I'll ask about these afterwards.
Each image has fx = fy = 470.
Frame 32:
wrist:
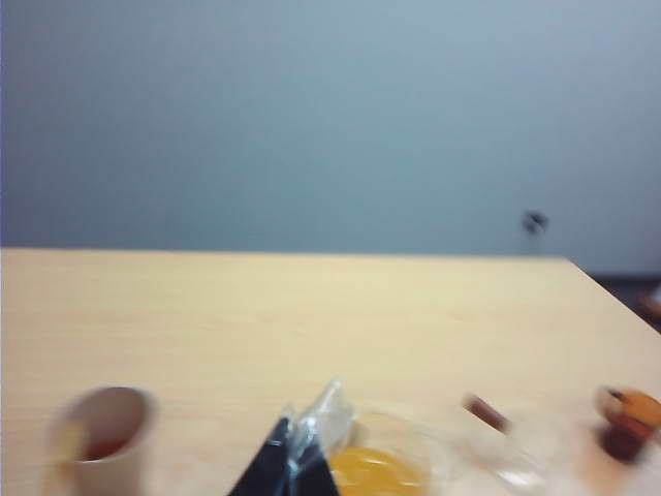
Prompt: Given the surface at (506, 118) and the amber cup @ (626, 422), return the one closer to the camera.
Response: amber cup @ (626, 422)

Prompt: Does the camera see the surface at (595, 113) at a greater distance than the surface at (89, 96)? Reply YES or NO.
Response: YES

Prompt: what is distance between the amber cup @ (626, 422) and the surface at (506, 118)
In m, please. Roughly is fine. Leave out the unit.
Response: 1.7

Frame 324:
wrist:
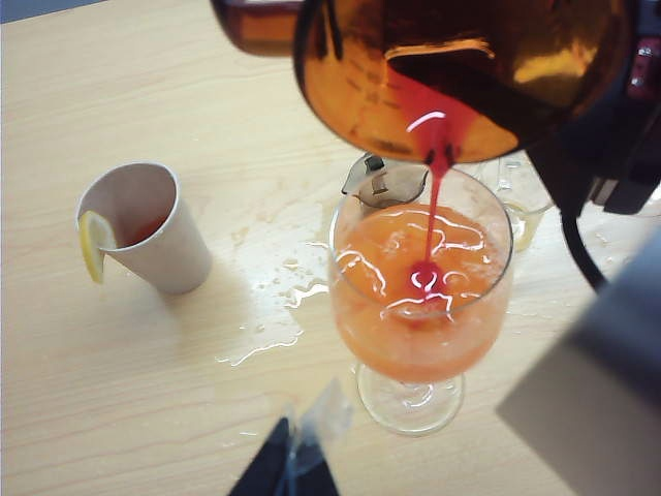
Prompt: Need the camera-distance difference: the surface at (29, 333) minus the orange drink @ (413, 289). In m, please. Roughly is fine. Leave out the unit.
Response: 0.2

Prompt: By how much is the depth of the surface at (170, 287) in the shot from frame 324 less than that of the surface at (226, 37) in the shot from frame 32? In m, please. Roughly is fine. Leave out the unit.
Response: 1.2

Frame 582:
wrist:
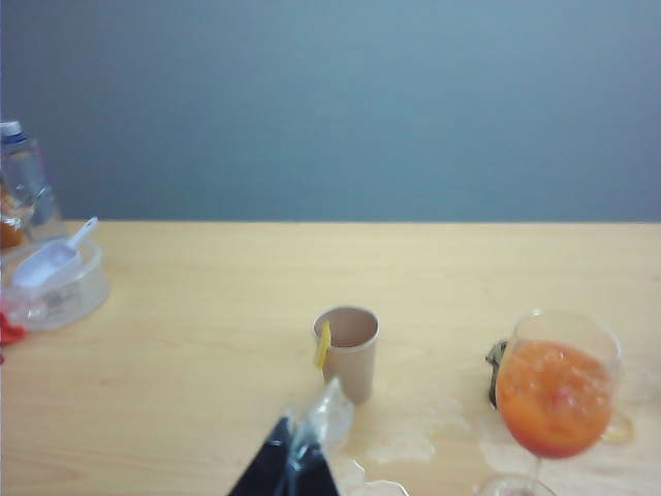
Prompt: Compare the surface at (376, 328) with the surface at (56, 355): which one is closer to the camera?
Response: surface at (376, 328)

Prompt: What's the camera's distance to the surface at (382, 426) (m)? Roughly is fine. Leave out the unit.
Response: 0.5

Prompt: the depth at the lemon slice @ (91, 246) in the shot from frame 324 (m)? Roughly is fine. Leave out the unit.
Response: 0.3

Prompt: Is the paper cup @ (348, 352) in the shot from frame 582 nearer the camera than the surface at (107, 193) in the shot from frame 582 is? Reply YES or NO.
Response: YES

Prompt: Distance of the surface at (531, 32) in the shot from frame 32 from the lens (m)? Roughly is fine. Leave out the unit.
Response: 1.8

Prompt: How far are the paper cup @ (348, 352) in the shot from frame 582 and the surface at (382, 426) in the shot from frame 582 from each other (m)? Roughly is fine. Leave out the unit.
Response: 0.1

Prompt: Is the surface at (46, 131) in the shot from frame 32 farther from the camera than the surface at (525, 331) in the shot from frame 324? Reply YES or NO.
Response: YES

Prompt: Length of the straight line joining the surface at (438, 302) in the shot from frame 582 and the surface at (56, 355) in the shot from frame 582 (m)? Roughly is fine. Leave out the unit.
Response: 0.5

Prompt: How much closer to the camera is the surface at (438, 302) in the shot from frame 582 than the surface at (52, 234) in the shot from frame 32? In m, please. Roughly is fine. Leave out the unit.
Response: 1.1

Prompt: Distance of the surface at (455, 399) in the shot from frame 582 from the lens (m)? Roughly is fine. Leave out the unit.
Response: 0.5

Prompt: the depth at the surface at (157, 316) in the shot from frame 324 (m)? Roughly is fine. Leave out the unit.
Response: 0.4

